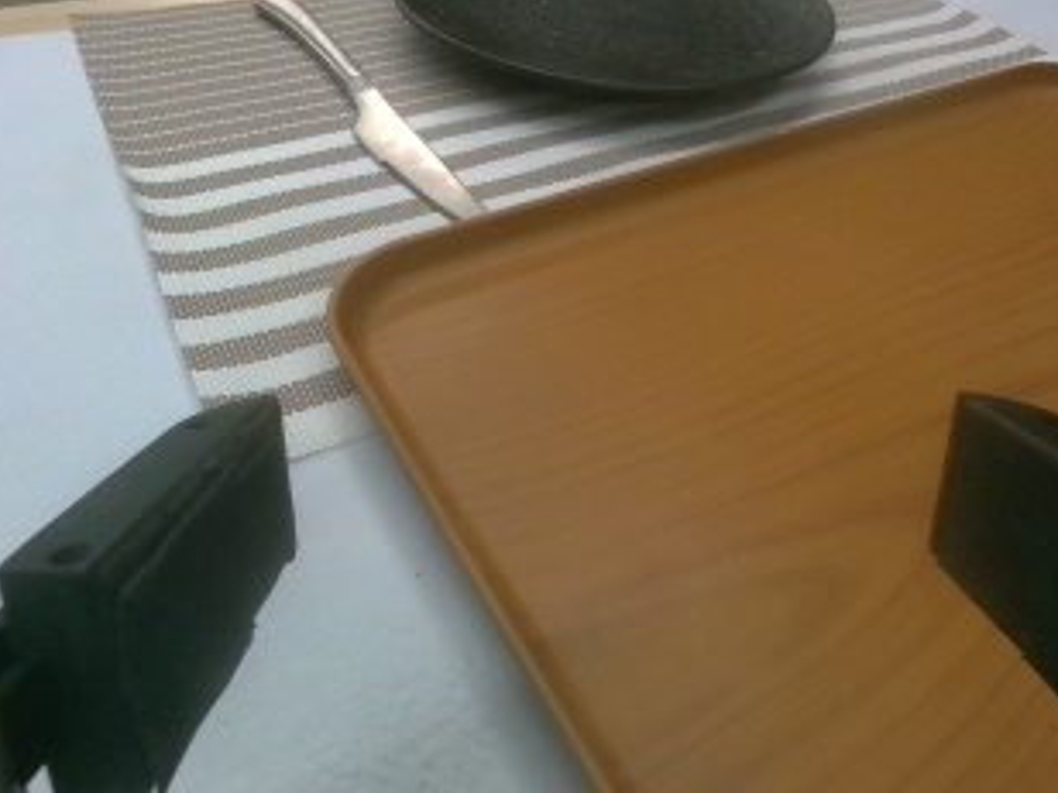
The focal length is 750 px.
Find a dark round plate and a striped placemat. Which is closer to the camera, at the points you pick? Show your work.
Dark round plate: pixel (626, 29), depth ≈ 34.8 cm
Striped placemat: pixel (269, 200), depth ≈ 25.7 cm
Compare the depths: 25.7 < 34.8
Closer: striped placemat
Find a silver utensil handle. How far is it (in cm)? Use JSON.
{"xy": [279, 8], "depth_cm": 36.2}
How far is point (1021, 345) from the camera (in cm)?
22.6
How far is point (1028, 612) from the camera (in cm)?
7.8
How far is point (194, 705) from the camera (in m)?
0.070
